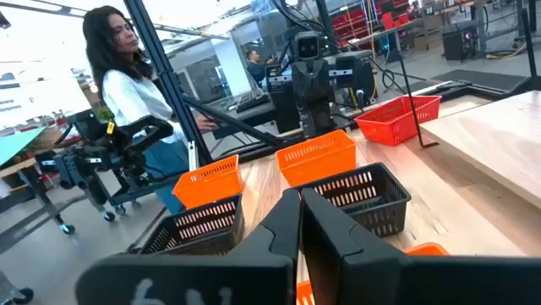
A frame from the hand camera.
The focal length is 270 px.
distance from camera to the point at (312,213): 8.4 cm
line length the point at (472,37) to the point at (401,208): 364.3 cm
measured distance the point at (215,291) to the point at (154,130): 74.2 cm
shallower of the point at (401,208) and the point at (49,52): the point at (401,208)
distance from camera to the point at (456,87): 67.7 cm
depth order the point at (215,291) vs the point at (154,130) - farther: the point at (154,130)
est. distance the point at (49,52) to the point at (312,213): 386.5 cm
lens-to-point at (472,37) distance: 300.5 cm
